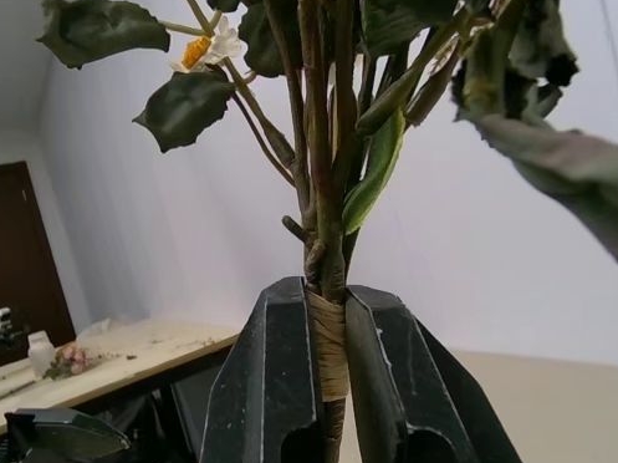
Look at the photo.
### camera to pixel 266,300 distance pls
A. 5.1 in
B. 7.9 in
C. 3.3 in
C.

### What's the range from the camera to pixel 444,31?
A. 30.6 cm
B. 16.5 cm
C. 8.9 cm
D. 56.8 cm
C.

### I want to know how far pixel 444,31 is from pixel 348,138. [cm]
2.5 cm.

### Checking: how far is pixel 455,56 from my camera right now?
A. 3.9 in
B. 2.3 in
A.

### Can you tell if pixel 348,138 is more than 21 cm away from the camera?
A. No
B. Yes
A.

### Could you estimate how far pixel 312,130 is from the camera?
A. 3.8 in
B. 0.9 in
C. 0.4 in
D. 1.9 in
A.

